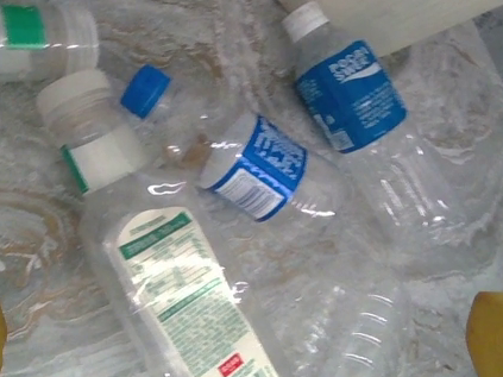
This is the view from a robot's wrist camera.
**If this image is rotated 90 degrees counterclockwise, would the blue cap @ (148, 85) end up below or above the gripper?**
below

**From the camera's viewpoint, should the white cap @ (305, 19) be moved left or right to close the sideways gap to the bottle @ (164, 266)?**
left

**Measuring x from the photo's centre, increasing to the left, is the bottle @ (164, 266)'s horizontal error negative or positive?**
positive

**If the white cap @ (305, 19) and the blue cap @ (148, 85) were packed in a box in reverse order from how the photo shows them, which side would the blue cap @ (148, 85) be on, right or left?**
right

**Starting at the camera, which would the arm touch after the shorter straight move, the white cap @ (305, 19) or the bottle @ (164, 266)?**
the bottle

